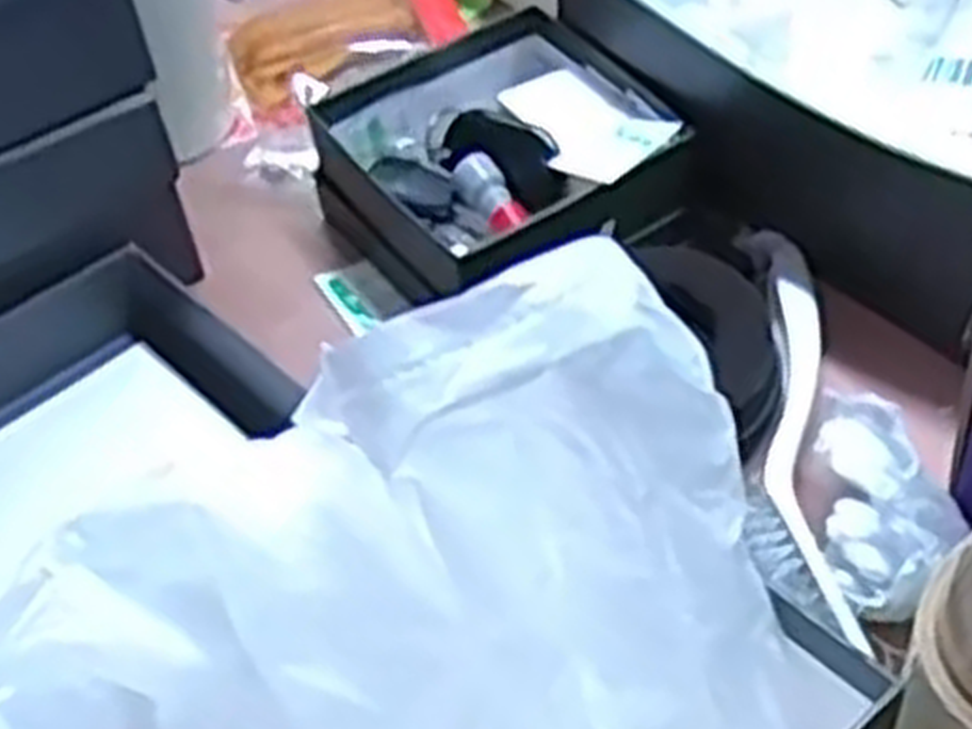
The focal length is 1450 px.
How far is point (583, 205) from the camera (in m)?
0.597
